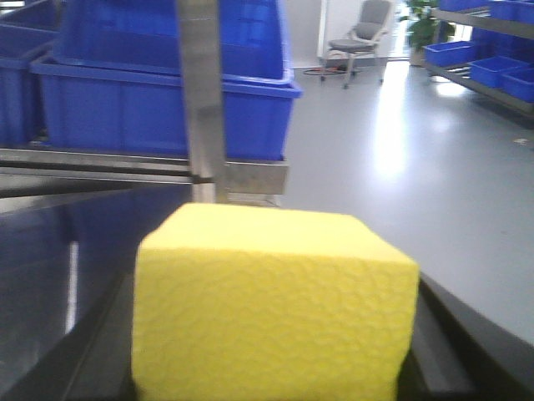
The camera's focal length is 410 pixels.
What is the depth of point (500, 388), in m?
0.067
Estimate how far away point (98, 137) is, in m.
0.751
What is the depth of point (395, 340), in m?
0.083
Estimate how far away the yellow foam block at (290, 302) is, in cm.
7.9
